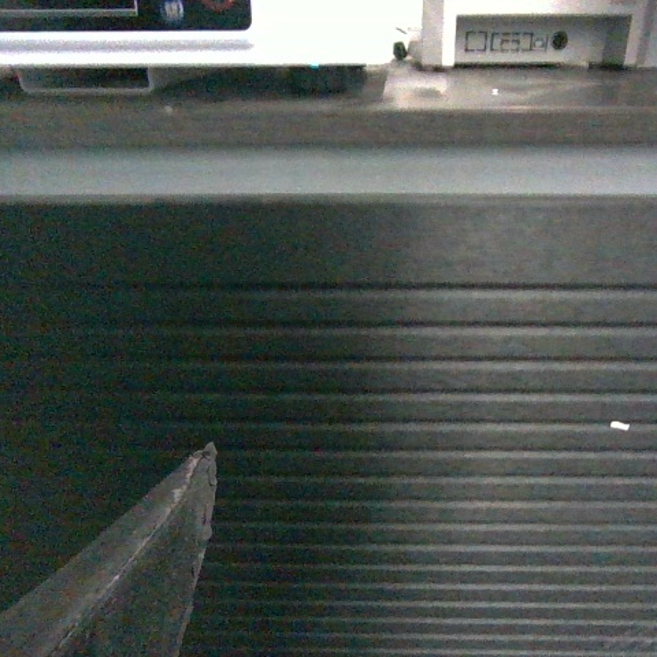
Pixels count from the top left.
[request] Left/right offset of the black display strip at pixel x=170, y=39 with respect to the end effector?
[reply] 115 millimetres left or so.
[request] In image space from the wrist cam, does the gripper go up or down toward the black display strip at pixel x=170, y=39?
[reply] Shift up, then it points at the black display strip at pixel x=170, y=39.
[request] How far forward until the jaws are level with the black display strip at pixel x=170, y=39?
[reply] Around 222 millimetres forward.
